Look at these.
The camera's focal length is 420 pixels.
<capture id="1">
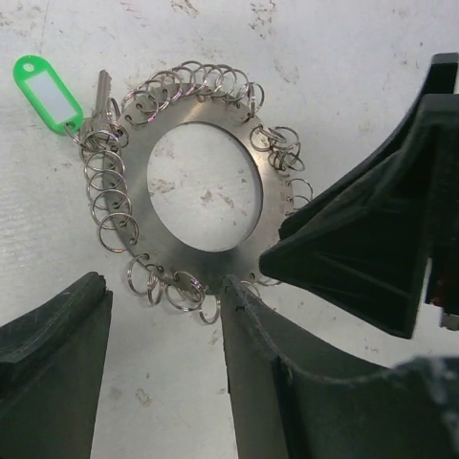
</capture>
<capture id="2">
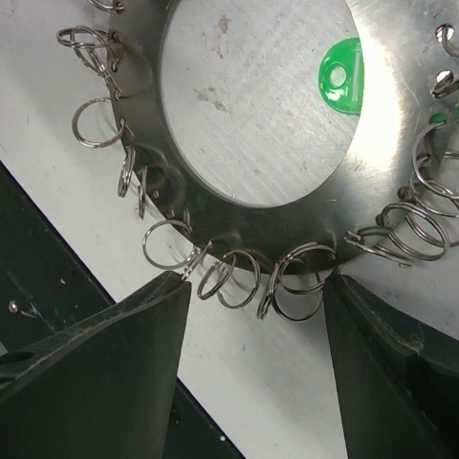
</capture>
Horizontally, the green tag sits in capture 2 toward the right.
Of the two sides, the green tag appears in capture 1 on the left.
